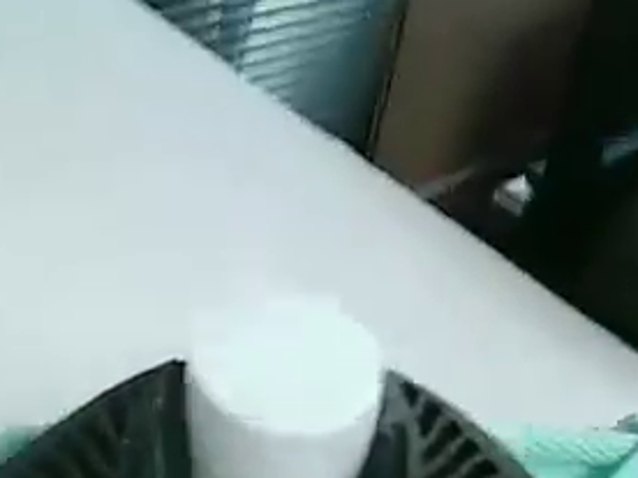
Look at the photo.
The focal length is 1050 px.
- Depth to pixel (49, 63), please. Measure in meters.
- 0.558 m
- Pick the nearer of pixel (456, 329) and pixel (49, 31).
- Pixel (456, 329)
- So how far away from us is pixel (486, 366) in this picture? Measure in meters.
- 0.467 m
